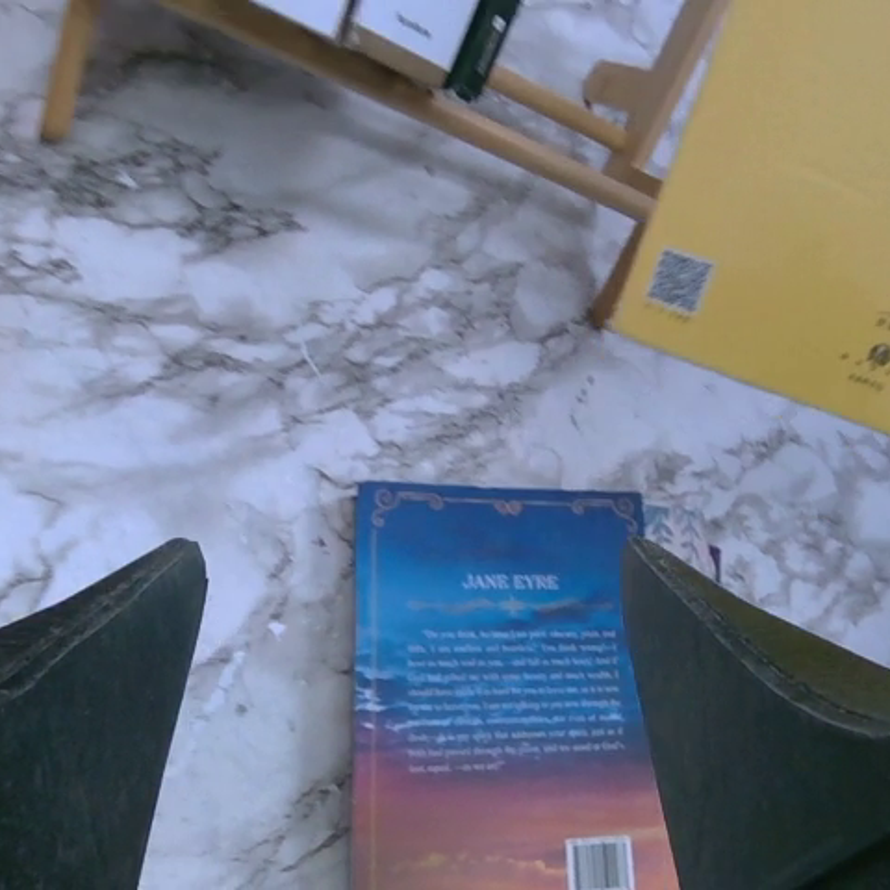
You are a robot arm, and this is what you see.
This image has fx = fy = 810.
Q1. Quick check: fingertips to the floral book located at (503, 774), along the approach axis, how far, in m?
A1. 0.038 metres

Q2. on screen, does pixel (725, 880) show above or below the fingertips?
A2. below

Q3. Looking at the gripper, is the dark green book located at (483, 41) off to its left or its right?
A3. right

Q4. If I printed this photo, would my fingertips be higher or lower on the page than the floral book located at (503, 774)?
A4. higher

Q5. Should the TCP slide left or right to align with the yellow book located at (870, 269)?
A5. right

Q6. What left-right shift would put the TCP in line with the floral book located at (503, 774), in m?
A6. 0.032 metres right

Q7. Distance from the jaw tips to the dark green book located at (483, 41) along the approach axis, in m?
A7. 0.252 metres

